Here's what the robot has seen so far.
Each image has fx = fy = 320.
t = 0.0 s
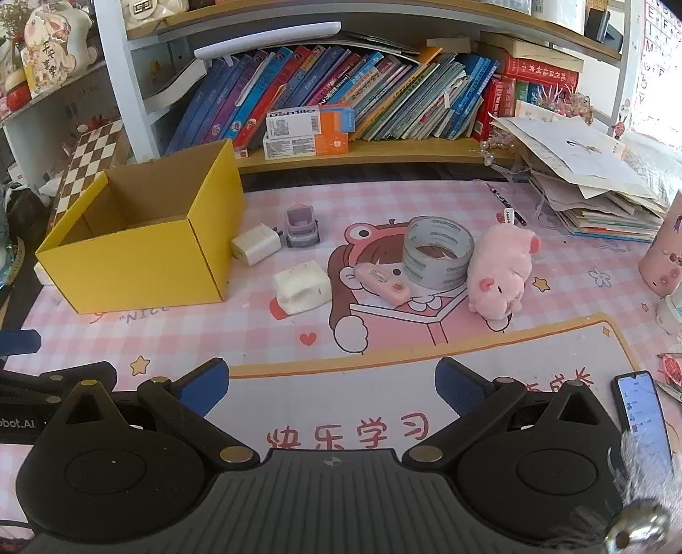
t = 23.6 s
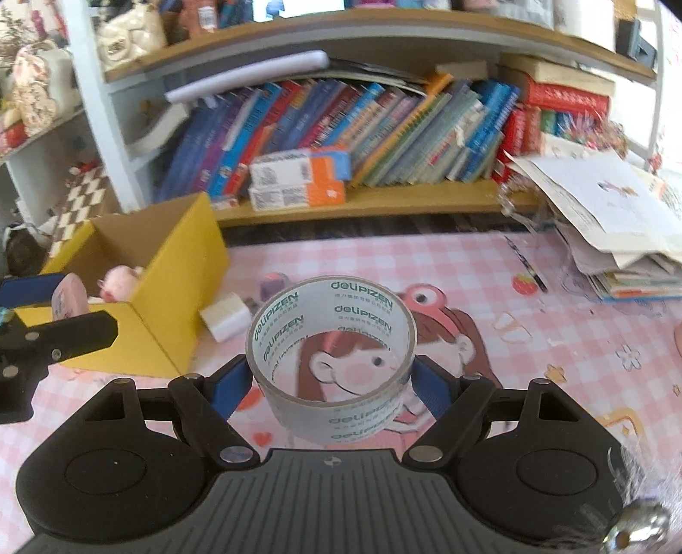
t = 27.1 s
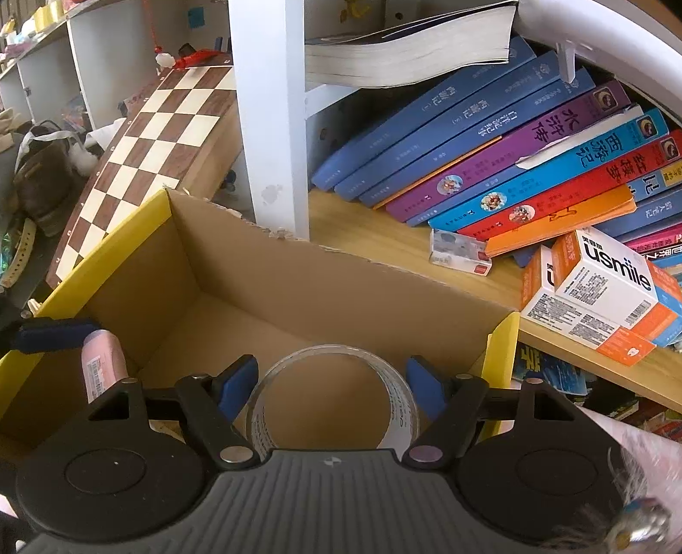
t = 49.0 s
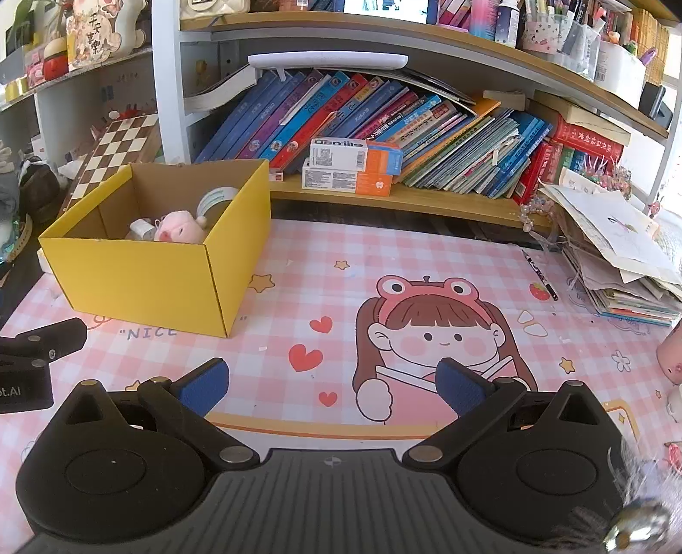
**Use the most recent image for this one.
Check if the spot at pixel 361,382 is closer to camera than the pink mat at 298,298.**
yep

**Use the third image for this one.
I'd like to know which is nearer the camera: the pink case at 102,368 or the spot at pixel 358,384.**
The pink case at 102,368 is closest.

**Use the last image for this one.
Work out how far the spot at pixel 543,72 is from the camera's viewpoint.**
376 millimeters from the camera.

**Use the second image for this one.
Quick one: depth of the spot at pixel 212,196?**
The camera is 535 millimeters from the spot at pixel 212,196.

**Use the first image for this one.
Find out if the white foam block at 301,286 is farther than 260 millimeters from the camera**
yep

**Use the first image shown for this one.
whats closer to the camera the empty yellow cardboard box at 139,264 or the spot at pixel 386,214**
The empty yellow cardboard box at 139,264, I think.

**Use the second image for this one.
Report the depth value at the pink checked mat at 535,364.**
The depth is 287 millimeters.

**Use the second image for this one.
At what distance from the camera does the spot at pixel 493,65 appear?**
Roughly 487 millimeters from the viewpoint.

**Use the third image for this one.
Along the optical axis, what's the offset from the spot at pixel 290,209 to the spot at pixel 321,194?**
94 millimeters more distance.

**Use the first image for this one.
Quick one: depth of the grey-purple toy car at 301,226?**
Roughly 410 millimeters.

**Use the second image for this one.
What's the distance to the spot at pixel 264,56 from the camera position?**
Around 529 millimeters.

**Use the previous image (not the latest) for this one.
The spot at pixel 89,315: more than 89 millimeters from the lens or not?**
yep

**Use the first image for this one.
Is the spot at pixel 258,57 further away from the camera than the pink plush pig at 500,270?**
yep

